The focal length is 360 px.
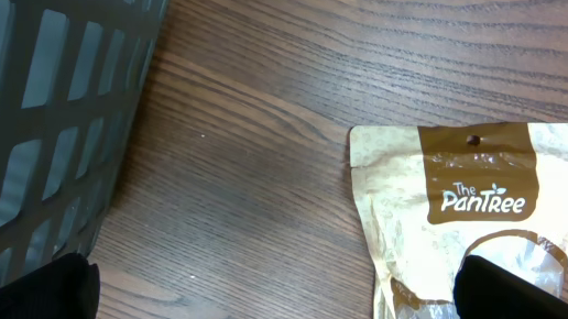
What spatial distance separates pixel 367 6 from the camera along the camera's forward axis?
0.22m

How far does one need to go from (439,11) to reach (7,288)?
0.25m

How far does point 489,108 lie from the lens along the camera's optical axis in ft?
0.77

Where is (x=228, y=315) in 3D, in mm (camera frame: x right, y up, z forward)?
(-42, -117, 269)

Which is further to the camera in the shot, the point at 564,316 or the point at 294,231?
the point at 294,231

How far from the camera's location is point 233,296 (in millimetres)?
266

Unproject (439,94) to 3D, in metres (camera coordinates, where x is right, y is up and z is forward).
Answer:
(0.100, 0.042, 0.234)

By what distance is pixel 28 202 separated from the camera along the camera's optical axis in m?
0.11

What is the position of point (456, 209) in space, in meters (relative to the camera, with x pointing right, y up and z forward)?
(0.106, -0.031, 0.226)

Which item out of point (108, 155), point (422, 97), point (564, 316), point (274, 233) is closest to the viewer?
point (564, 316)

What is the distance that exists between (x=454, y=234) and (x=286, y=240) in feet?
0.35

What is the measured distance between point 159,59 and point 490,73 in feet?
0.70

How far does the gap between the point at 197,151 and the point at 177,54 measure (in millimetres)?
65

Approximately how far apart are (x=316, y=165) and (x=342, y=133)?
0.091 ft

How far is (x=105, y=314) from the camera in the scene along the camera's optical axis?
0.27 meters

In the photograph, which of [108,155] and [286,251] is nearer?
[108,155]

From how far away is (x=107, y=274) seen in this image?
263mm

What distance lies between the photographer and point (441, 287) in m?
0.24

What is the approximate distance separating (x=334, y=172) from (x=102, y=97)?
15.1 centimetres

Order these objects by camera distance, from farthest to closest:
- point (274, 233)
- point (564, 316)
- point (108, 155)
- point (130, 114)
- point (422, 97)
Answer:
1. point (274, 233)
2. point (422, 97)
3. point (130, 114)
4. point (108, 155)
5. point (564, 316)

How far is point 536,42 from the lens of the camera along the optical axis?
22.7 cm

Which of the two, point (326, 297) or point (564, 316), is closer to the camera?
point (564, 316)

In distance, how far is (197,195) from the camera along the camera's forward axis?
0.816 ft
